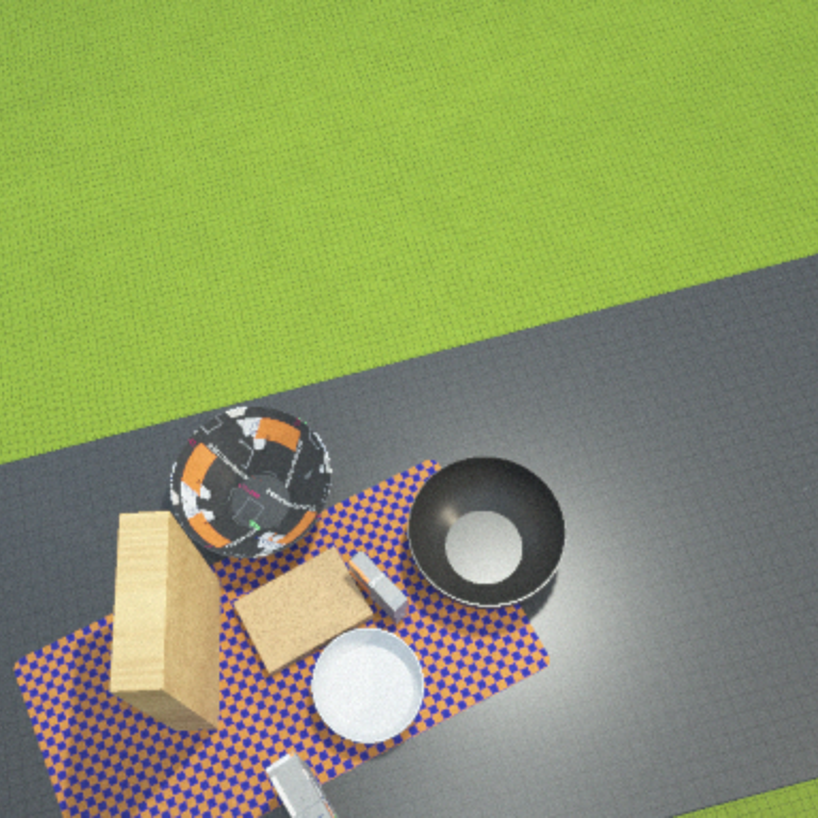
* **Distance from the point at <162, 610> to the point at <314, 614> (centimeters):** 27
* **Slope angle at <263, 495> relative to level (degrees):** 0
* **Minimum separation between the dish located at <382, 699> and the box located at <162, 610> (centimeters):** 11
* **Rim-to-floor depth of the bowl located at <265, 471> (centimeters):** 7
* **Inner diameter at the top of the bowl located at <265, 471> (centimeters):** 18
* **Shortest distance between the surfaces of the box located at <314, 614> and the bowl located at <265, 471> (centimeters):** 4
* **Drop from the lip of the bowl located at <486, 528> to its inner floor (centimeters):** 7
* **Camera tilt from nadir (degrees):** 25
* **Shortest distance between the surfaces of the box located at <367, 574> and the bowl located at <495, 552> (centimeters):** 3
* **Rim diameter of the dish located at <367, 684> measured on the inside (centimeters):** 12
